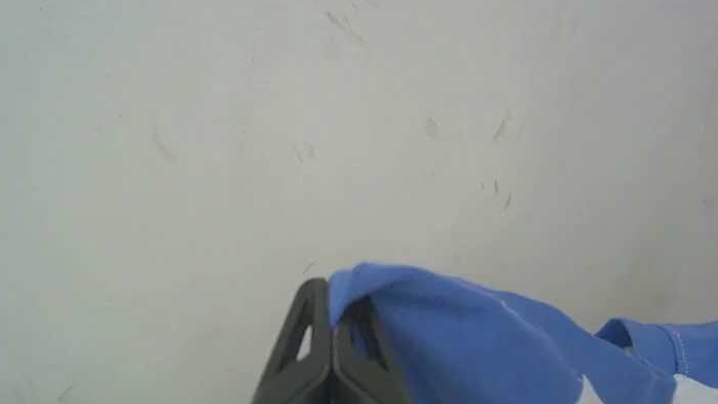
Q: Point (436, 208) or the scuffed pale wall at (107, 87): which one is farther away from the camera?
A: point (436, 208)
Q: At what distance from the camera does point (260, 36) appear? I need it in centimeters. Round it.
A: 33
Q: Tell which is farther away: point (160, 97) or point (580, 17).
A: point (580, 17)
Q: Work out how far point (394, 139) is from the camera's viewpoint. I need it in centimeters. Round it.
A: 40
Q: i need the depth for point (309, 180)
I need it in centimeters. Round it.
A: 39
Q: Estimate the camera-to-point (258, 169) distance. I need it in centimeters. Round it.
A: 38
